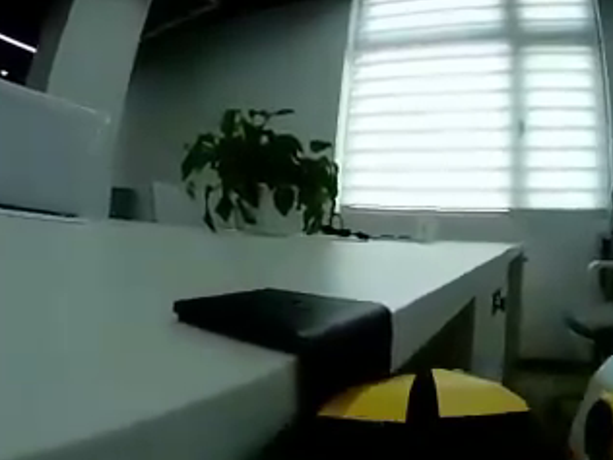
distance camera the potted plant located at column 258, row 167
[feet] -> approximately 3.3 ft
Quick one: the clamp fixture located at column 284, row 319 or the point at column 518, row 8, which is farther out from the camera? -> the point at column 518, row 8
Say whether the point at column 189, row 125 is located less than 20 ft from the camera that shot this. Write 1 for yes and 0 for no. -> 1
In this image, is the point at column 359, row 96 over 5.6 ft away from the camera? Write 1 for yes and 0 for no. -> 1
Report the depth value at the point at column 377, row 39. [feet] -> approximately 8.6 ft
For this image, determine the depth of the point at column 140, row 160. [feet] -> approximately 12.5 ft
